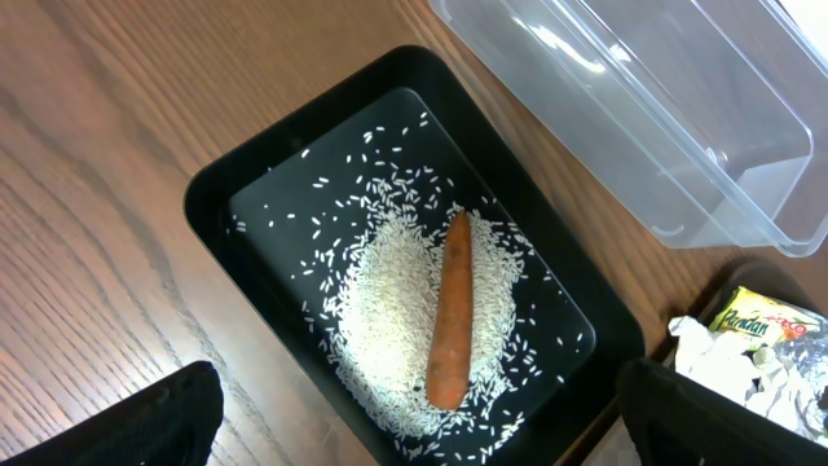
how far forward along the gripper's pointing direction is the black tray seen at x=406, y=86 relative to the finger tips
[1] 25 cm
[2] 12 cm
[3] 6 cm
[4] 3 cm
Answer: [1] 25 cm
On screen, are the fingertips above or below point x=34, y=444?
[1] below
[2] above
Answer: [2] above
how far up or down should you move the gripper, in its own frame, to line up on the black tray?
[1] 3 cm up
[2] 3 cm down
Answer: [1] 3 cm up
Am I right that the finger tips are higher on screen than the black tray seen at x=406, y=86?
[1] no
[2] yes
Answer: [1] no
